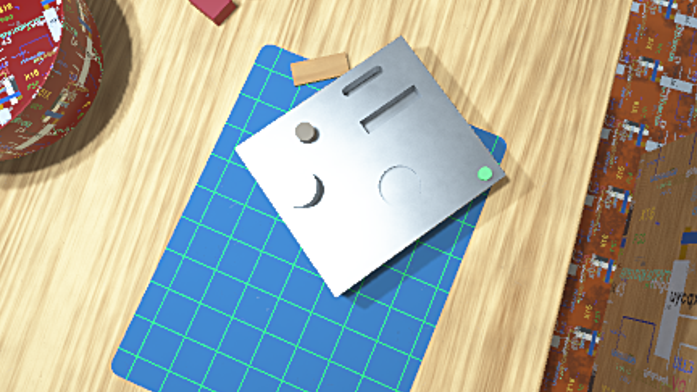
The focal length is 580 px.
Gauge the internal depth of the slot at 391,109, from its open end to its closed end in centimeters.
2.0
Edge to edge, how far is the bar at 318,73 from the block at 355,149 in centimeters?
0.9
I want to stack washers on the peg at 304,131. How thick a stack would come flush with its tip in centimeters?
1.8
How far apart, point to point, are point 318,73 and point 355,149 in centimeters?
11.0
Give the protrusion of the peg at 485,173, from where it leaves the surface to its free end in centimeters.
1.0
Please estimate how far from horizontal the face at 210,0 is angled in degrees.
1
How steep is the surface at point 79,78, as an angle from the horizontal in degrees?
83
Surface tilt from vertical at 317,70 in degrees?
89
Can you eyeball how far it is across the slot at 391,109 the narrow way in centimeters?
1.6
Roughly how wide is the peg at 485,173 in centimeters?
1.3
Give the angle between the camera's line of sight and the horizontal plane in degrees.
83
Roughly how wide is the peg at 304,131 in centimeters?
1.9
